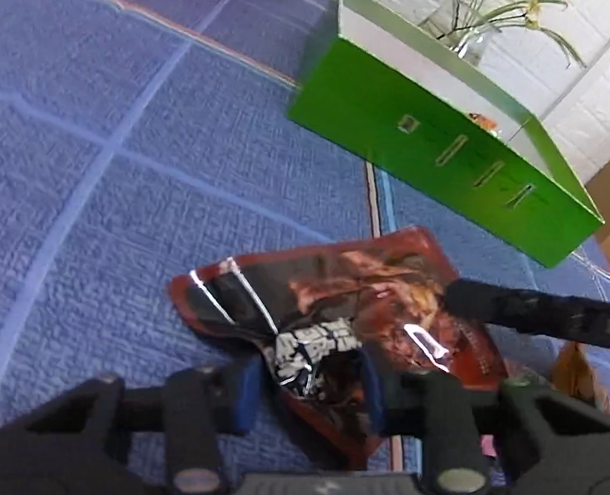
Which has more distance from the camera: pixel <407, 154> or pixel <123, 301>?
pixel <407, 154>
How much extra depth does pixel <495, 163> have over pixel <511, 434> (meters)?
~0.225m
Distance of pixel <326, 443> from camera < 0.3m?
yes
Which is nearer to the camera, would you say: pixel <289, 163> or pixel <113, 128>?
pixel <113, 128>
